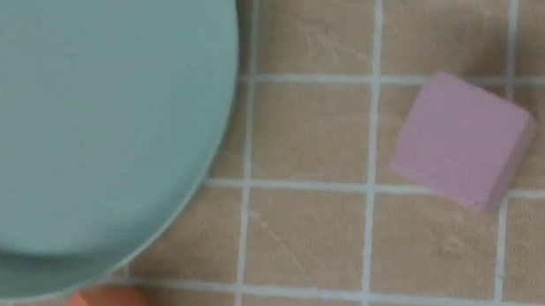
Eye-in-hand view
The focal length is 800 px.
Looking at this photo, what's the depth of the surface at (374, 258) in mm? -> 281
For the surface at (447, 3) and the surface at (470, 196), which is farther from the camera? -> surface at (447, 3)
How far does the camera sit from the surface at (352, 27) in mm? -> 294
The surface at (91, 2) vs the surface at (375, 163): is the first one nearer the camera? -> no
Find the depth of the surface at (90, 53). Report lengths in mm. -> 331
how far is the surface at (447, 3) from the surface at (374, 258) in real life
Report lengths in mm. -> 94
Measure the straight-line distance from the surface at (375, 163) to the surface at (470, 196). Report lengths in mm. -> 54
